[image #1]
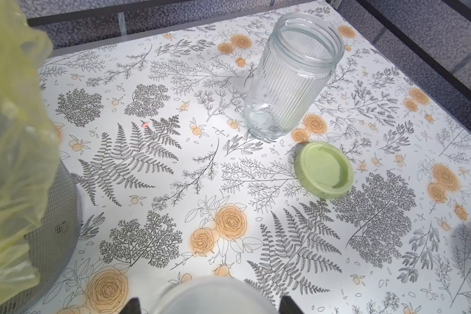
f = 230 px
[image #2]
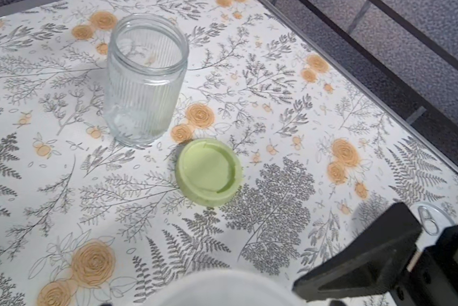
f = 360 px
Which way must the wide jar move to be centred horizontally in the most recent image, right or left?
right
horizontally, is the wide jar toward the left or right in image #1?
right
